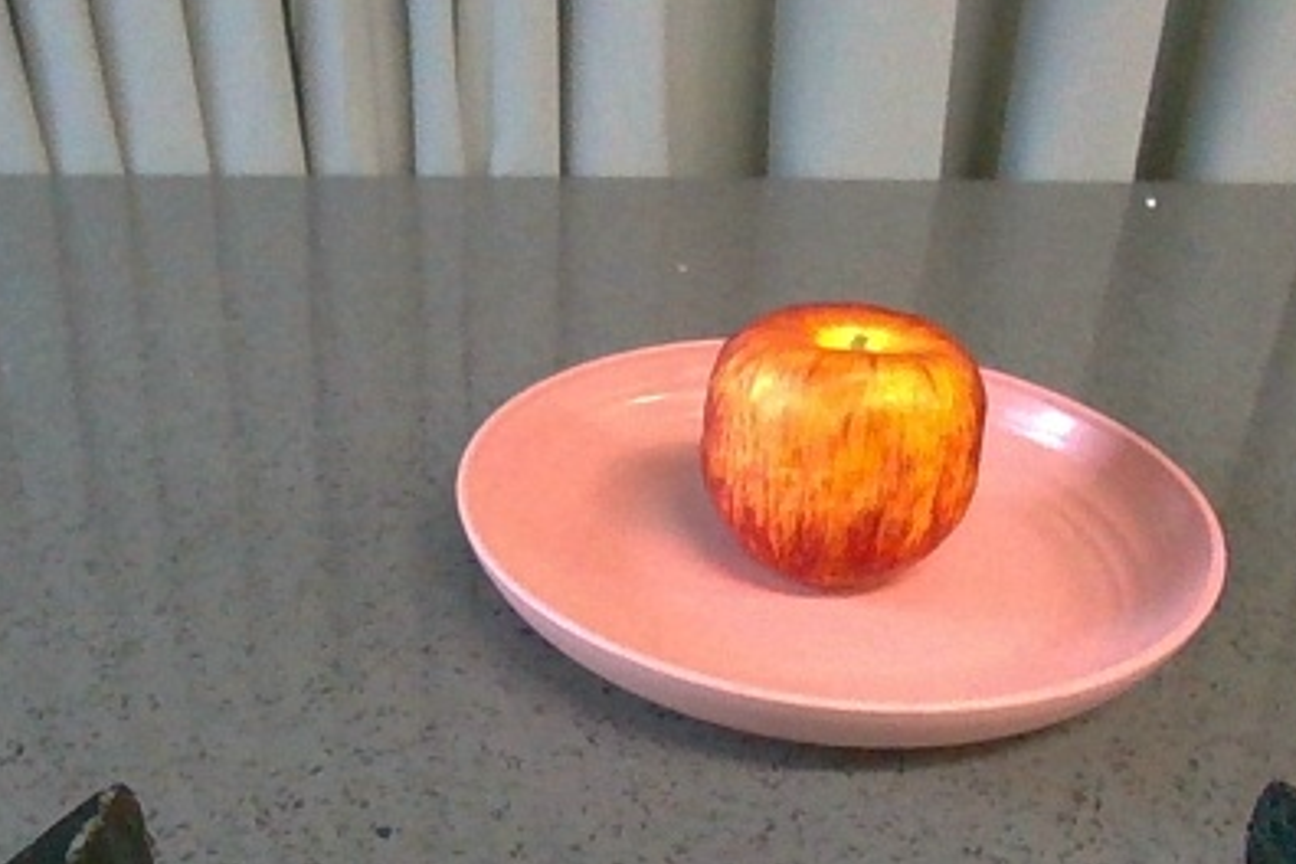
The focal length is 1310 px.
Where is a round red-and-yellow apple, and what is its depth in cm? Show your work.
Position in the image: (846, 410)
Endpoints: (842, 302), (842, 587)
Size in the image = 587 − 302 = 285 px
Physical size ≈ 6.9 cm
Depth = focal length × physical size ÷ size in the image = 1310 × 6.9 ÷ 285 = 31.7 cm
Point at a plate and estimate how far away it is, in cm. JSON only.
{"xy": [1078, 574], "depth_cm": 33.2}
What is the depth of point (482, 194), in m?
0.678
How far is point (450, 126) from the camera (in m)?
0.700
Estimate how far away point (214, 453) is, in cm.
41.5
